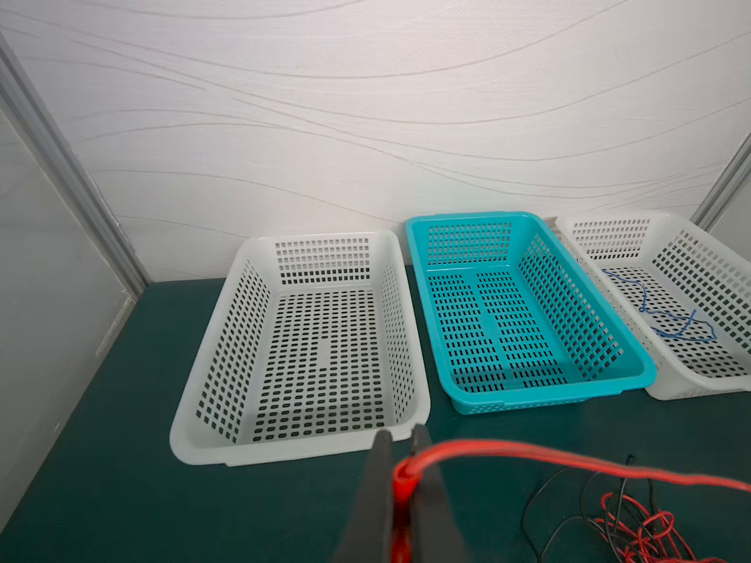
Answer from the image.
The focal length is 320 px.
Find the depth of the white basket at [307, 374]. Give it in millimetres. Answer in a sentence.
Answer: The white basket at [307, 374] is at a depth of 469 mm.
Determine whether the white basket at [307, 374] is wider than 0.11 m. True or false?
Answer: True.
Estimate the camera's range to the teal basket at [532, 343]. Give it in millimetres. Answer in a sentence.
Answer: The range from the camera to the teal basket at [532, 343] is 522 mm.
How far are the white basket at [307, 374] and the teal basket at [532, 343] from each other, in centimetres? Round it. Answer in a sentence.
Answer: Going straight from the white basket at [307, 374] to the teal basket at [532, 343] covers 36 cm.
